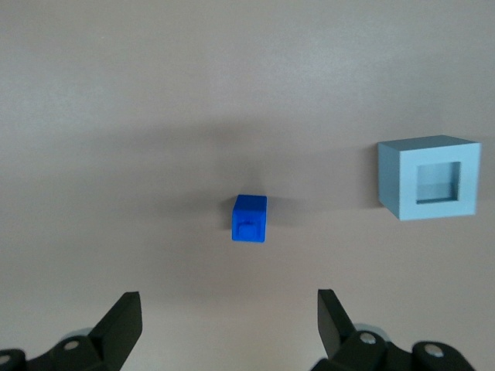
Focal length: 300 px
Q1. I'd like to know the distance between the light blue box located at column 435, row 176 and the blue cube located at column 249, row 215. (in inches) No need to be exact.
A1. About 9 inches.

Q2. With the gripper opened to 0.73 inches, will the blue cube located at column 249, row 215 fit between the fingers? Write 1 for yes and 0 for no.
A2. 0

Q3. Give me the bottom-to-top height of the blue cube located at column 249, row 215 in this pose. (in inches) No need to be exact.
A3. About 3 inches.

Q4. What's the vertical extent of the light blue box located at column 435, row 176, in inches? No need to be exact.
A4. About 3 inches.

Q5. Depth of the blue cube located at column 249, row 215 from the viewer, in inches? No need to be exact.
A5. About 16 inches.

